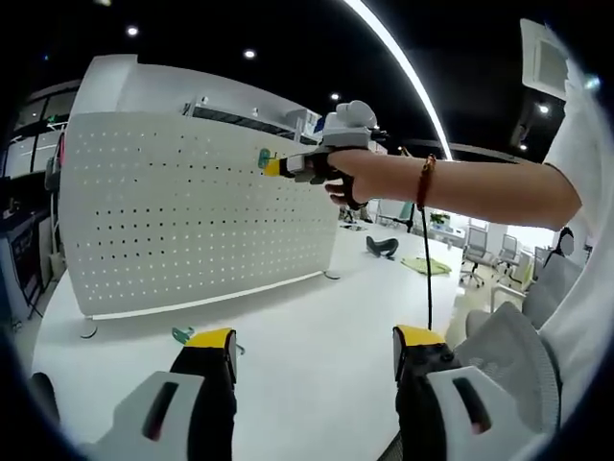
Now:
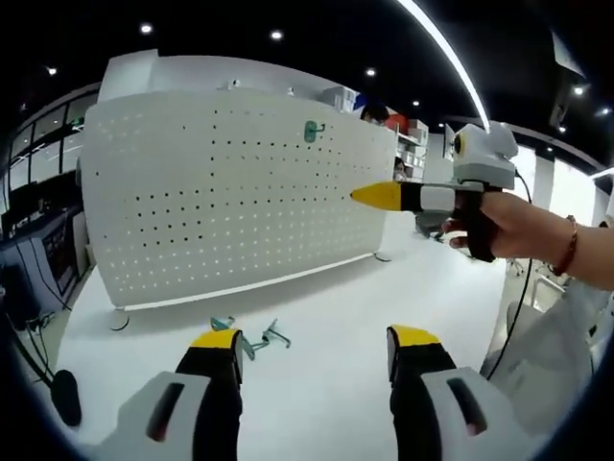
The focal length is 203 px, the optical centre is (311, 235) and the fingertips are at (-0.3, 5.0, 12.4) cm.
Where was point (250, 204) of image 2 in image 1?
[208, 223]
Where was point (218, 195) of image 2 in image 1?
[179, 214]
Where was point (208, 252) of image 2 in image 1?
[170, 266]
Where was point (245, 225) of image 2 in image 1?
[202, 243]
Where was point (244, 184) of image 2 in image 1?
[203, 205]
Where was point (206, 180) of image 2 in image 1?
[170, 199]
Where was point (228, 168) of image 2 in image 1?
[190, 190]
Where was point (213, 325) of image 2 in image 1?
[175, 334]
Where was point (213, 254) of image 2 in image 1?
[174, 269]
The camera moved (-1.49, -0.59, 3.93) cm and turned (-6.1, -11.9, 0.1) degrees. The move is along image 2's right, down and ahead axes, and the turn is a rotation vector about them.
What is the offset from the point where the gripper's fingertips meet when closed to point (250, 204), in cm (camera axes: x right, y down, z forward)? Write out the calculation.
Match in image 1: (208, 223)
Lens distortion: small
Without the rotation = (208, 223) rotated by (6.1, 11.9, -0.1) degrees = (256, 203)
Shift in x = 256 - 250 = 6 px, too small to triangulate
Depth by eye ≈ 34.1 cm
Right of the camera ≈ -10.6 cm
Down from the camera ≈ -5.4 cm
Offset = (right, down, depth) - fingertips = (-10.6, -5.4, 34.1) - (-0.3, 5.0, 12.4) = (-10.3, -10.4, 21.7) cm
Would the fingertips close on that exact spot? no
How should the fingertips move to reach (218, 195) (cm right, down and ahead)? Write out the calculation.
Match in image 1: (179, 214)
Lens distortion: too large to triangulate
Depth by eye ≈ 30.3 cm
Right of the camera ≈ -15.3 cm
Down from the camera ≈ -6.5 cm
Offset = (right, down, depth) - fingertips = (-15.3, -6.5, 30.3) - (-0.3, 5.0, 12.4) = (-15.0, -11.5, 17.9) cm
Would the fingertips close on that exact spot? no
